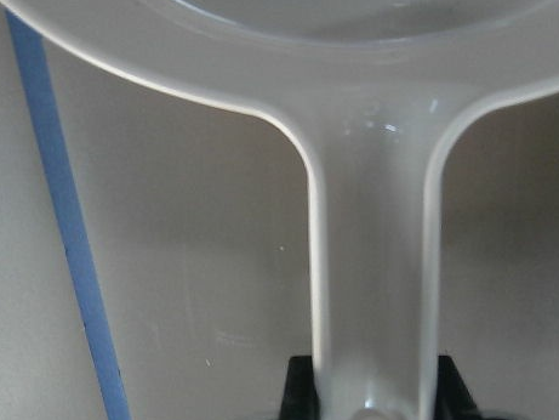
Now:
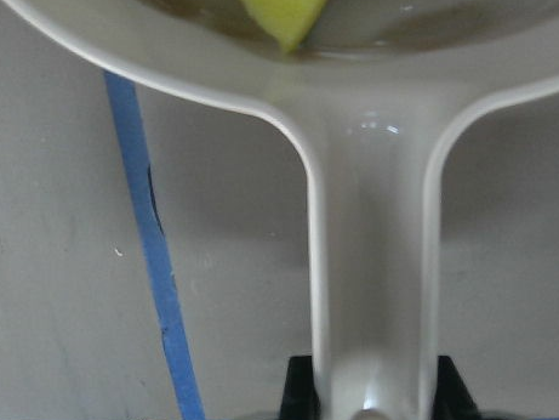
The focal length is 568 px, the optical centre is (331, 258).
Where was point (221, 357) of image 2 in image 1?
out of view
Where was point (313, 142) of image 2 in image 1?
moved
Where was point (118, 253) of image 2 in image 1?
out of view
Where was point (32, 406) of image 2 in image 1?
out of view
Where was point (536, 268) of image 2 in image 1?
out of view
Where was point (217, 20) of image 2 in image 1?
out of view
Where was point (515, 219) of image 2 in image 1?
out of view
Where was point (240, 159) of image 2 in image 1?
out of view
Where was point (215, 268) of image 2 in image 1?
out of view
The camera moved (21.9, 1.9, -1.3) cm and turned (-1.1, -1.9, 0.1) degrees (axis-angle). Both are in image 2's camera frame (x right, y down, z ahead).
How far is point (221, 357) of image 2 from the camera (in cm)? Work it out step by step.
Same point in image 1: out of view, so can't triangulate
Depth: about 23.5 cm
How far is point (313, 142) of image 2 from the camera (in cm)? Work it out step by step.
Same point in image 1: it moved, so can't triangulate
Depth: about 14.4 cm
